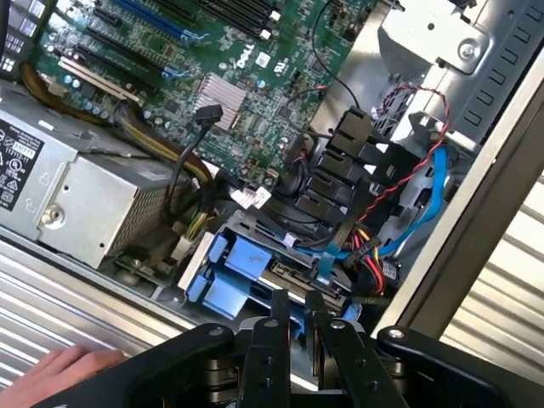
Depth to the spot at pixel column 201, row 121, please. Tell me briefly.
Roughly 11.7 inches from the viewpoint.
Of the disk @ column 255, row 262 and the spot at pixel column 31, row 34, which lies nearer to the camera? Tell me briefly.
I'd say the disk @ column 255, row 262.
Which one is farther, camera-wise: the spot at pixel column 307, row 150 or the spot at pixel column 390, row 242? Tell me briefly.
My answer is the spot at pixel column 307, row 150.
